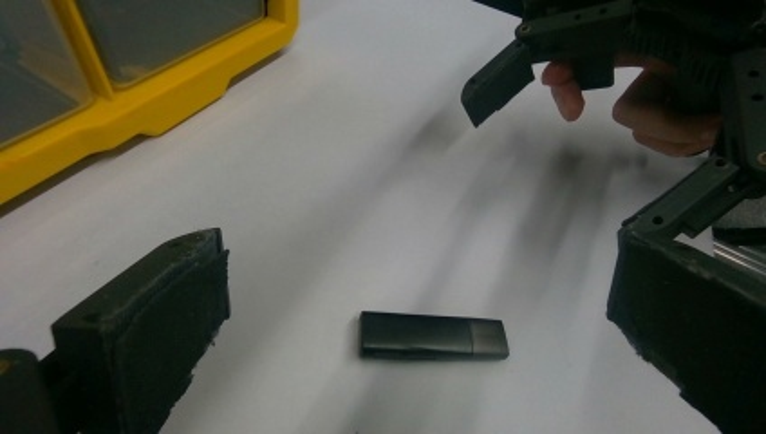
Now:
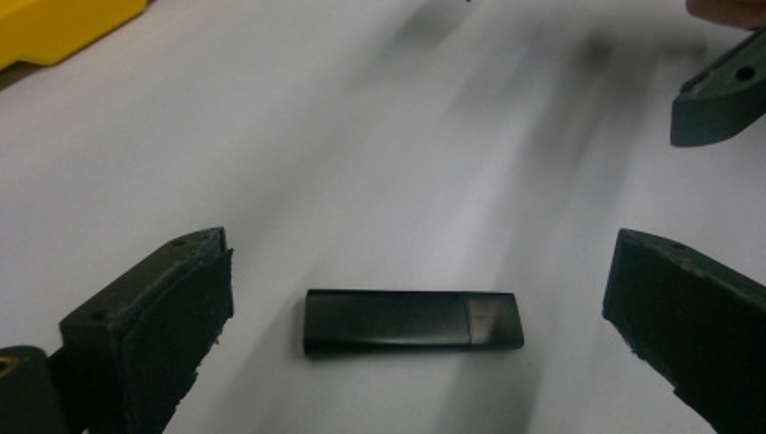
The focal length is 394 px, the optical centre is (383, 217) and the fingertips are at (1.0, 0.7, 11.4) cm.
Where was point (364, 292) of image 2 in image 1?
[400, 313]
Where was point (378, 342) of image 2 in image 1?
[409, 347]
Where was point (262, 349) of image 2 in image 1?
[329, 352]
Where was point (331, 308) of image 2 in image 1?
[378, 323]
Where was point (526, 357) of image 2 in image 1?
[510, 366]
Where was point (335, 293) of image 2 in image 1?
[380, 314]
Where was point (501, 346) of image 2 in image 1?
[493, 356]
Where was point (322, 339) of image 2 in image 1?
[372, 344]
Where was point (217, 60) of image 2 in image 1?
[282, 138]
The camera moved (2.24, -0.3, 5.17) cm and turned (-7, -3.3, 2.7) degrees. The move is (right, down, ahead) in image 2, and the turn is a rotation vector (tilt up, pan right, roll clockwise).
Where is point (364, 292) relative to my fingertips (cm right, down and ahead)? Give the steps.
Same point in image 1: (400, 313)
Lens distortion: small
With the camera's turn undone = (400, 313) rotated by (7, 3.3, -2.7) degrees = (426, 262)
Disparity in x = 426 - 364 = 62 px
Pixels from centre = 426 - 383 = 43 px
Depth = (focal length * move right - pixels from centre * move ahead) / disparity = (394 * 2.24 - 43 * 5.17) / 62 = (882.56 - 222.31) / 62 = 660.25 / 62 = 10.6 cm
Right of the camera = (x - centre x) * depth / focal length = (364 - 383) * 10.6 / 394 = -0.5 cm
Down from the camera = (y - centre y) * depth / focal length = (292 - 217) * 10.6 / 394 = 2.0 cm
Offset = (right, down, depth) - fingertips = (-0.5, 2.0, 10.6) - (1.0, 0.7, 11.4) = (-1.5, 1.3, -0.8) cm
Between the fingers? maybe
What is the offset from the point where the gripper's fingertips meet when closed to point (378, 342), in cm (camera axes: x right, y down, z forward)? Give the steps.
Same point in image 1: (409, 347)
Lens distortion: small
With the camera's turn undone = (409, 347) rotated by (7, 3.3, -2.7) degrees = (436, 294)
Disparity in x = 436 - 378 = 58 px
Pixels from centre = 436 - 383 = 53 px
Depth = (focal length * move right - pixels from centre * move ahead) / disparity = (394 * 2.24 - 53 * 5.17) / 58 = (882.56 - 274.01) / 58 = 608.55 / 58 = 10.5 cm
Right of the camera = (x - centre x) * depth / focal length = (378 - 383) * 10.5 / 394 = -0.1 cm
Down from the camera = (y - centre y) * depth / focal length = (342 - 217) * 10.5 / 394 = 3.3 cm
Offset = (right, down, depth) - fingertips = (-0.1, 3.3, 10.5) - (1.0, 0.7, 11.4) = (-1.1, 2.6, -0.9) cm
Between the fingers? no
